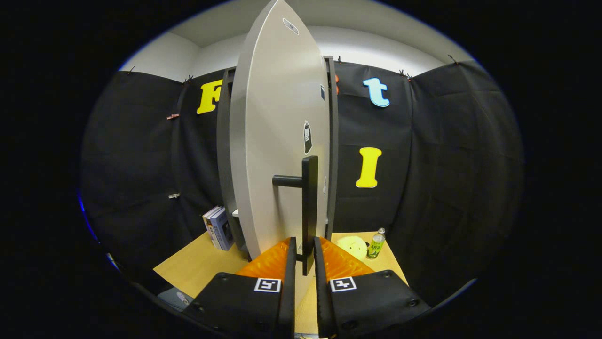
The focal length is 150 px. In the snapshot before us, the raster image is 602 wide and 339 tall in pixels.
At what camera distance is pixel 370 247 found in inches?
24.96

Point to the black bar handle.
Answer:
[309,207]

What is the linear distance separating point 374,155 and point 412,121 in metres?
0.462

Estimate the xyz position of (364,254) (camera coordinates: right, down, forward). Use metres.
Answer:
(0.294, 0.440, 0.619)

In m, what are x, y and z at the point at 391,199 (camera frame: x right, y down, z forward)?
(0.662, 0.212, 1.036)

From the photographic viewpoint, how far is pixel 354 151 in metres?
0.962

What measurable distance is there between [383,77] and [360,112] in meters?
0.440

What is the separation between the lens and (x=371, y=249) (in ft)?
2.044

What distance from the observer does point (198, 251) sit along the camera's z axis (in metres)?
0.626

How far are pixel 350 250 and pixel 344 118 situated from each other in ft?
2.875

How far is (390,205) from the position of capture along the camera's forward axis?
1.047 metres

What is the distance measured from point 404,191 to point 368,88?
2.982 ft

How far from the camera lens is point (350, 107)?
89.8 cm

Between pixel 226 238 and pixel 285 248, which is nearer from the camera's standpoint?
pixel 285 248

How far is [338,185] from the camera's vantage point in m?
1.015

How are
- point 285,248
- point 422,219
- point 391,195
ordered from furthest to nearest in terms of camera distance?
point 391,195 > point 422,219 > point 285,248

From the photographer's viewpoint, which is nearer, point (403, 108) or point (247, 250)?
point (247, 250)

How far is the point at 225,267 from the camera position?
553 mm
